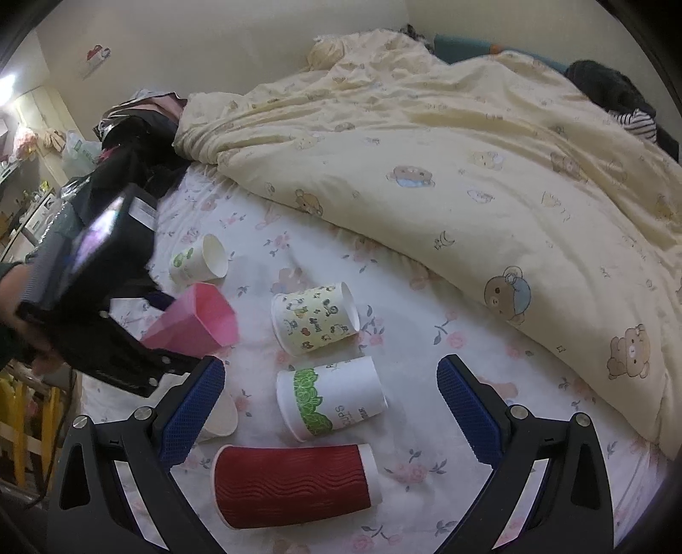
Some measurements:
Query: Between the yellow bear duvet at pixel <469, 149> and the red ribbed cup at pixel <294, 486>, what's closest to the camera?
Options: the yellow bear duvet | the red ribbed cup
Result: the red ribbed cup
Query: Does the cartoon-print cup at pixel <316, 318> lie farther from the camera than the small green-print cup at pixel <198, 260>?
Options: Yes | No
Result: No
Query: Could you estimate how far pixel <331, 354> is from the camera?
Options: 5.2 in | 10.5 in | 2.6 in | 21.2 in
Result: 10.5 in
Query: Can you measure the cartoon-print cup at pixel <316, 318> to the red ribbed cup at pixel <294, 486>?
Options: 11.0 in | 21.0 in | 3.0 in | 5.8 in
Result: 5.8 in
